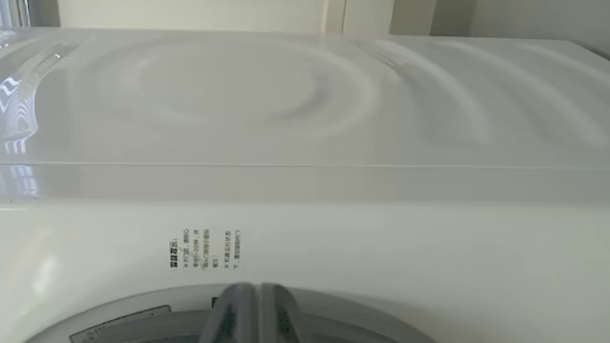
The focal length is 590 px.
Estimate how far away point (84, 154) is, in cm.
39.3
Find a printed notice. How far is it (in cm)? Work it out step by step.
Position in the image: (205, 249)
Opposite edges: (168, 249), (242, 249)
Span in the image = 242 - 168 = 74 px
True span: about 4.5 cm
Distance = focal length * true span / span in the image = 590 * 4.5 / 74 = 35.9 cm
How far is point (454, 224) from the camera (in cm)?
35.2
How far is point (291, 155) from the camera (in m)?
0.40
